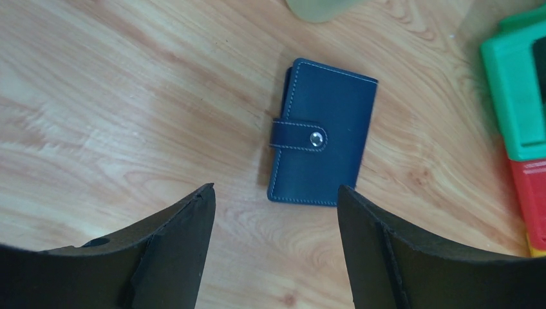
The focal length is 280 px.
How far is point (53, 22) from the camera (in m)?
0.160
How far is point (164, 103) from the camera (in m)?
0.186
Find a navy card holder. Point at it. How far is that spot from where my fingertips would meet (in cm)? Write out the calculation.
Where the fingertips would meet: pixel (275, 190), depth: about 14.9 cm
Navy card holder: pixel (319, 132), depth: about 20.1 cm
Ahead = object depth - fingertip depth = 20.1 - 14.9 = 5.2 cm
Right of the fingertips: about 3.1 cm
Down from the fingertips: about -3.5 cm
Straight-line distance = sqrt(ahead^2 + right^2 + down^2) = sqrt(5.2^2 + 3.1^2 + (-3.5)^2) = 7.0 cm
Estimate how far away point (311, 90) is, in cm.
19.7
